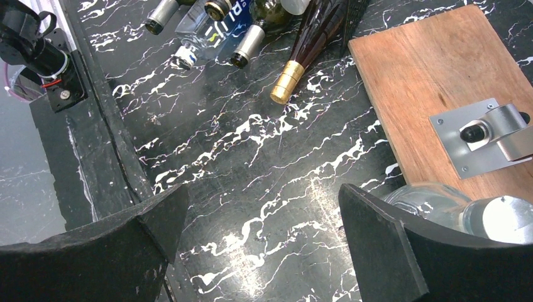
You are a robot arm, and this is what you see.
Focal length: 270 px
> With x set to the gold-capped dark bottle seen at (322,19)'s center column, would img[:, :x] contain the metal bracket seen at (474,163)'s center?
No
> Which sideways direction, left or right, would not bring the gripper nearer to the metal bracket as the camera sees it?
Left
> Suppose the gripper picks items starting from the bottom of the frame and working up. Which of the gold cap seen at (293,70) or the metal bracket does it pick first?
The metal bracket
